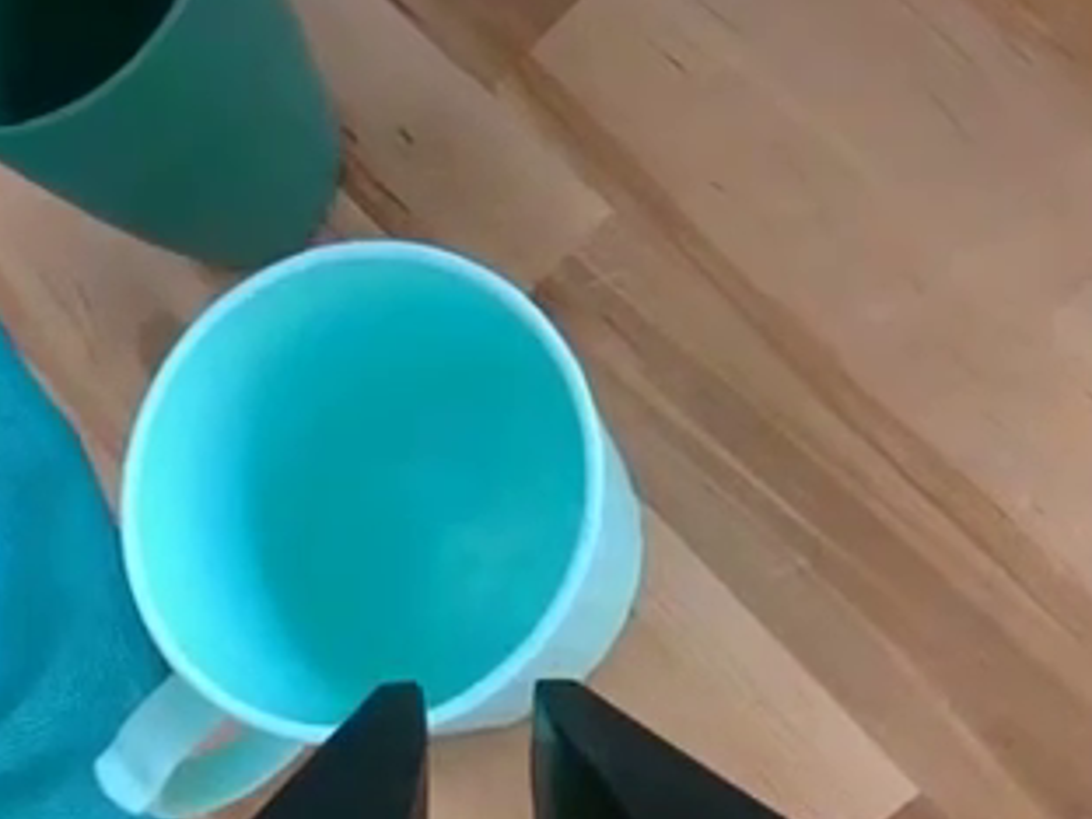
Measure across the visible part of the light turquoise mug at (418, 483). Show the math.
Physical span: about 8.7 cm
Edge pixels: (127, 570), (604, 429)
Span in pixels = sqrt((604 - 127)^2 + (570 - 429)^2) = 497 px
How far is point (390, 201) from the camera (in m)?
0.302
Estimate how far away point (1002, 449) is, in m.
0.246
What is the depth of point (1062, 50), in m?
0.255
